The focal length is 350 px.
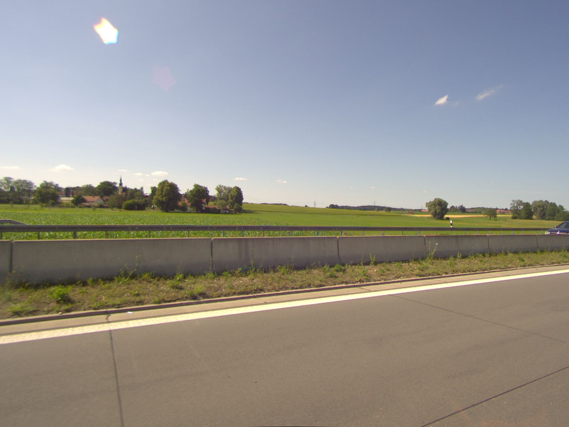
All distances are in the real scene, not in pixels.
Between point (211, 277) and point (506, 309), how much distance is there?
5.38 m

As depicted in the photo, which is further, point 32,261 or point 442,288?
point 442,288

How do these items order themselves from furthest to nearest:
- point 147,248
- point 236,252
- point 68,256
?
point 236,252
point 147,248
point 68,256

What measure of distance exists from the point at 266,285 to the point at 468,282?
482 centimetres

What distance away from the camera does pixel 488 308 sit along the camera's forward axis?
5804mm

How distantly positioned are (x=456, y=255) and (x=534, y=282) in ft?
10.6

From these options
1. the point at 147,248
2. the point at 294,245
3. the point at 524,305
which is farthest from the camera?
the point at 294,245

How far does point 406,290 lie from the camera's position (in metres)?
7.28

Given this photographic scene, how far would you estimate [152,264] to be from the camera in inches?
282

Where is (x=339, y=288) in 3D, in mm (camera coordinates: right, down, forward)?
(1151, 1504, 7321)

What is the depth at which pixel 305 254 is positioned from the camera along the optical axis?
8.98 m

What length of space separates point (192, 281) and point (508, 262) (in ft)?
33.7

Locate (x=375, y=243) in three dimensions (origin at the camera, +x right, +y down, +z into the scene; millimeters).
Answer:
(2685, 859, 10235)

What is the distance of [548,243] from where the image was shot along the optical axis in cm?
1512

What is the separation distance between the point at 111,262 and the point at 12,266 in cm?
150

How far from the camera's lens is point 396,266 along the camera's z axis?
30.8 ft

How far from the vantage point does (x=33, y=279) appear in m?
6.10

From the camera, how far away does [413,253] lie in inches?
427

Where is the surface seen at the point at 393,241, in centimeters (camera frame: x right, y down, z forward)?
(333, 81, 1060)

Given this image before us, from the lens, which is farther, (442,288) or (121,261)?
(442,288)

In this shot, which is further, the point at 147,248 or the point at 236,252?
the point at 236,252

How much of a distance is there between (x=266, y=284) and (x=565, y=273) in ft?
28.3

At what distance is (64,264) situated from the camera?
6.53 m
